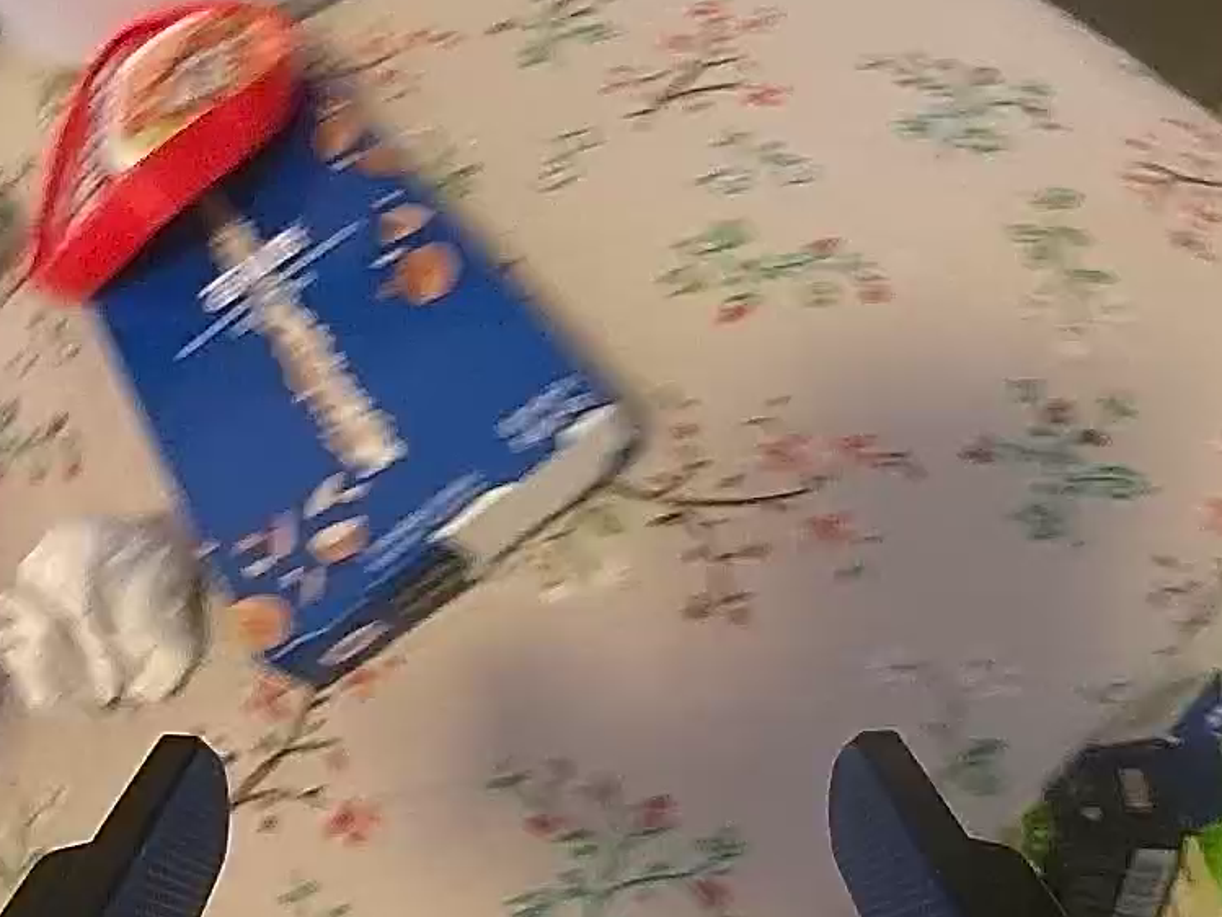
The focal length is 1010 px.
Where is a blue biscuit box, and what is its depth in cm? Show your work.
Location: (358, 403)
Endpoints: (189, 521), (487, 258)
Span in the image = √((487 - 189)² + (521 - 258)²) = 397 px
Physical span ≈ 9.0 cm
Distance from the camera = focal length · physical span / span in the image = 1010 · 9.0 / 397 = 22.9 cm
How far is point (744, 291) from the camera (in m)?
0.236
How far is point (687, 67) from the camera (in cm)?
27.3
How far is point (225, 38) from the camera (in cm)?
27.6
